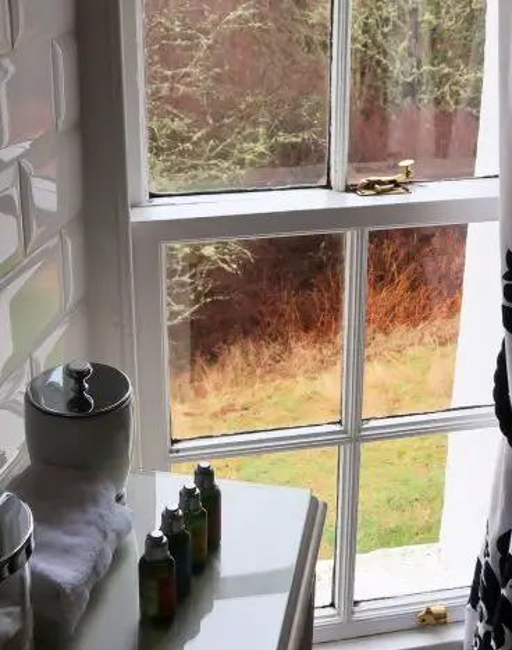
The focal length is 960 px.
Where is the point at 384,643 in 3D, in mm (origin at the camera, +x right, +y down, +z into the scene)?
(218, 539, 1639)

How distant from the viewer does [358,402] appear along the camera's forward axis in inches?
58.8

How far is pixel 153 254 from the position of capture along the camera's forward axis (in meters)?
1.33

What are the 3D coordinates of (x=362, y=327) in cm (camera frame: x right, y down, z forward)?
(16, 0, 145)

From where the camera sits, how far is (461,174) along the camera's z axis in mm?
1442

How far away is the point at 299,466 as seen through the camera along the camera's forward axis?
1.53m

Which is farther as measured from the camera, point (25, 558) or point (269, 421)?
point (269, 421)

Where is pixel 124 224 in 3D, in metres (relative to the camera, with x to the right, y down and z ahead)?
(-0.17, -0.13, 1.25)

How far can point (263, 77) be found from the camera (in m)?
1.32

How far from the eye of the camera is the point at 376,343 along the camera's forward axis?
1490mm

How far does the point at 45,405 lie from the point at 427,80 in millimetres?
786

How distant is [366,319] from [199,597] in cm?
68

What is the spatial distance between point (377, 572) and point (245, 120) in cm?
82

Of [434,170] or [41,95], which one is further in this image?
[434,170]

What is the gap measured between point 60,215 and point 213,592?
0.49 meters

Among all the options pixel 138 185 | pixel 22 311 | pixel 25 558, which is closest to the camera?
pixel 25 558

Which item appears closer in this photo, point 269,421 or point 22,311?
point 22,311

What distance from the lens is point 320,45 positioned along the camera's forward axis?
133 cm

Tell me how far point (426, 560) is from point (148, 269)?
2.44 ft

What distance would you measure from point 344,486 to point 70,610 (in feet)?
2.67

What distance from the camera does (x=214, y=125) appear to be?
1333 mm

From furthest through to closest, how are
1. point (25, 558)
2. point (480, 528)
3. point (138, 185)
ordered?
point (480, 528) > point (138, 185) > point (25, 558)

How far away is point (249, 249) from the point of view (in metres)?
1.39
